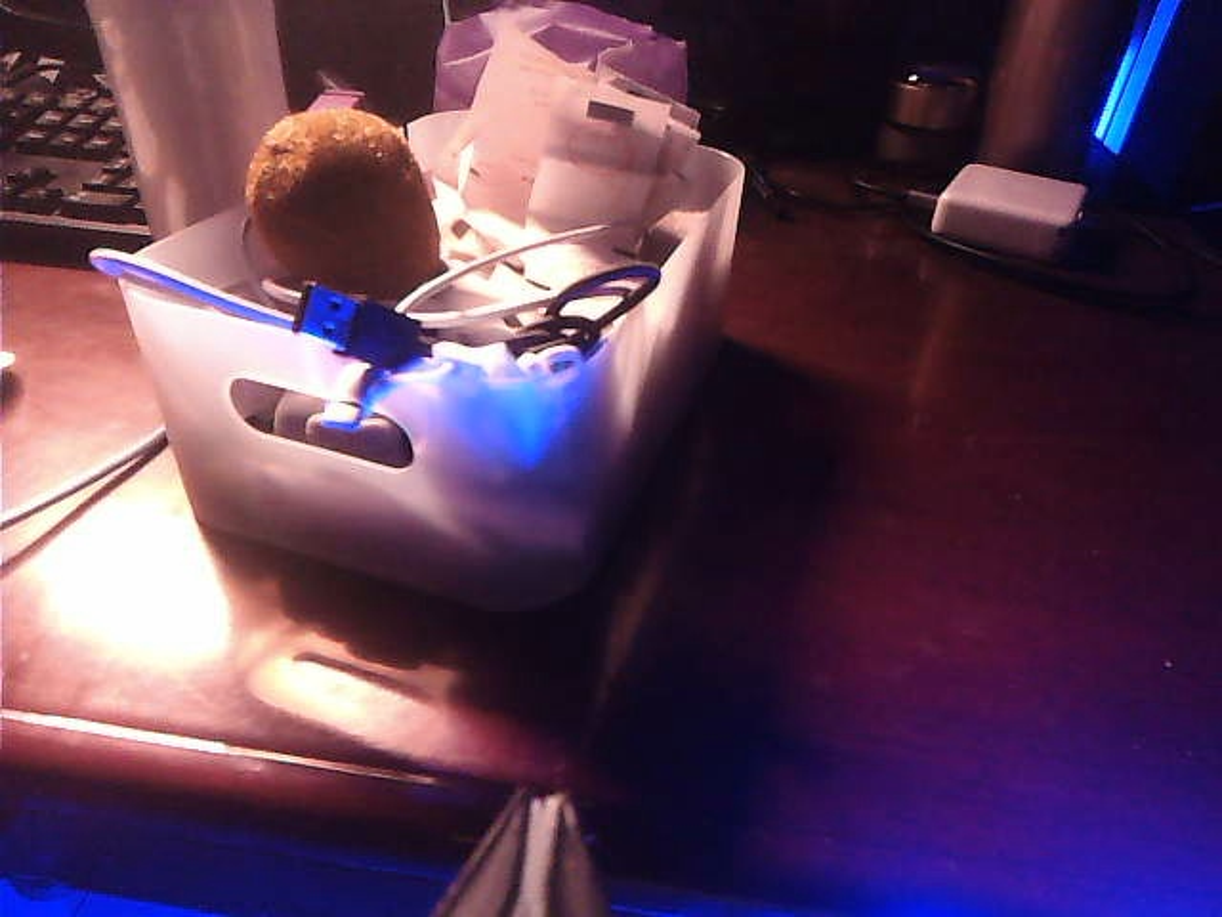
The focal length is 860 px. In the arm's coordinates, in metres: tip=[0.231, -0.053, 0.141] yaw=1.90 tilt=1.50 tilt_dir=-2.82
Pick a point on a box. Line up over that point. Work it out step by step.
Box: pixel (520, 478)
Going straight down, the gripper lands: below the image
Offset right in the image ≈ -0.020 m
Offset up in the image ≈ 0.138 m
Image right, in the arm's axes = (cos(yaw), sin(yaw)) = (cos(1.90), sin(1.90)) = (-0.323, 0.946)
Image up, in the arm's axes = (-sin(yaw), cos(yaw)) = (-0.946, -0.323)
Move = offset right · image right + offset up · image up = -0.020 · (-0.323, 0.946) + 0.138 · (-0.946, -0.323) = (-0.124, -0.063) m
Target = tip + move = (0.231, -0.053) + (-0.124, -0.063) = (0.107, -0.116) m
Distance to move = √((-0.124)² + (-0.063)²) = 0.139 m
Lined up to begin with (within 0.02 m)? 0.139 ≥ 0.02, so no
